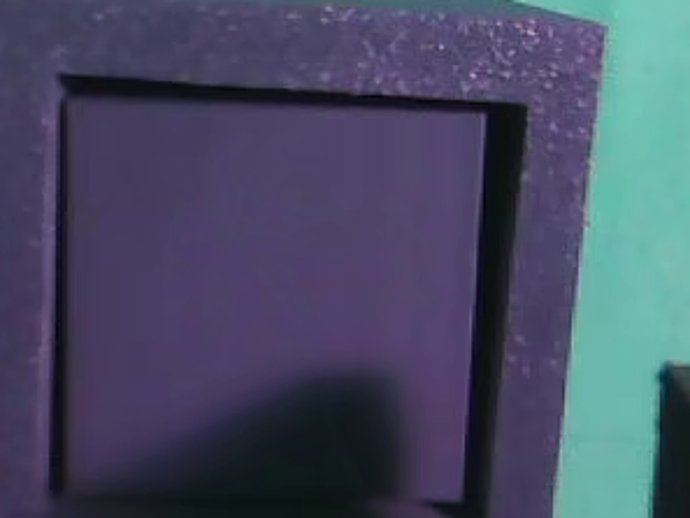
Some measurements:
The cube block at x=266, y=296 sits 6.1 inches from the camera.
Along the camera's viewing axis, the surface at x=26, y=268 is 5.9 inches out.
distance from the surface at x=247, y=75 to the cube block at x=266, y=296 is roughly 1.2 inches
